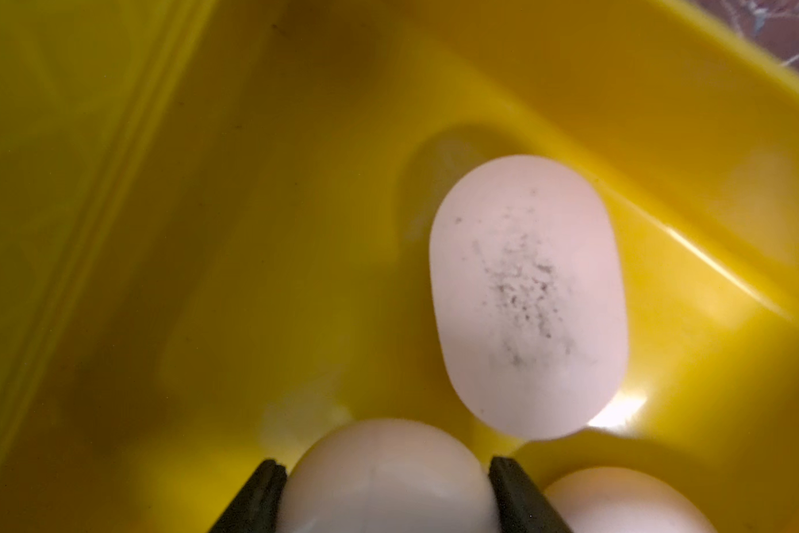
### Is the open drawer at 611,90 on the left or right of the gripper as seen in the photo?
right

### What's the straight-line gap from fingertip to the pale pink case at 388,516, in centimetres? Roughly is fine. Leave out the unit.
2

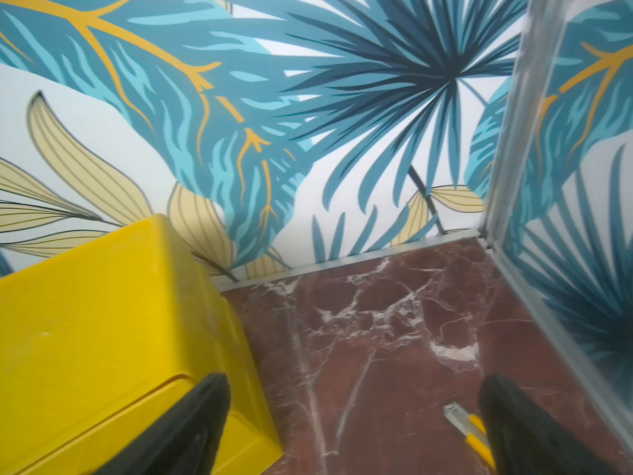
### Is the utility knife at 474,436 on the left or right of the gripper as seen in the photo?
right

